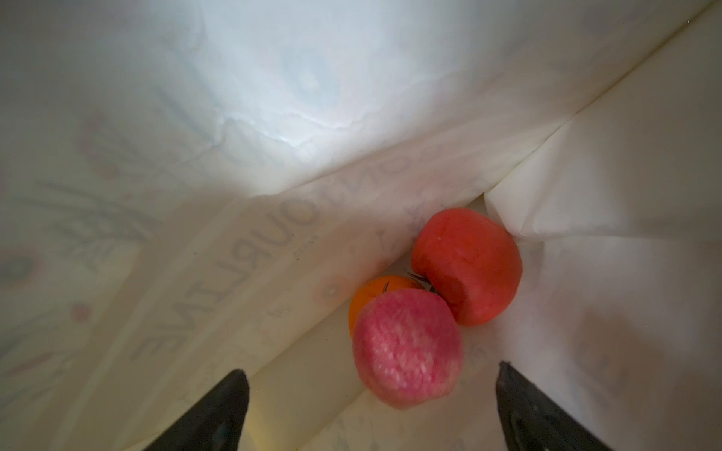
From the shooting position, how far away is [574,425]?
65 mm

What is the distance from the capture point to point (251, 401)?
0.214m

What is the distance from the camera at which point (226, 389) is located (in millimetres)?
81

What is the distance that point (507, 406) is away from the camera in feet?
0.276

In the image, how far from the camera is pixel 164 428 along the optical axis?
16.0 centimetres
